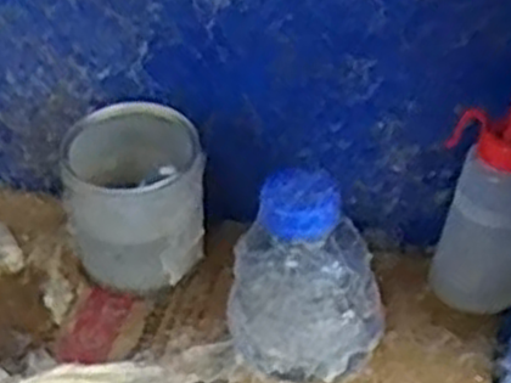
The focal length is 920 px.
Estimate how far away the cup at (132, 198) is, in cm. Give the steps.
Edges: (132, 102), (133, 294)
True size ≈ 11.9 cm
Size in the image = sqrt((133 - 132)^2 + (294 - 102)^2) = 192 px
Distance from the camera = focal length * true size / size in the image = 920 * 11.9 / 192 = 57.0 cm
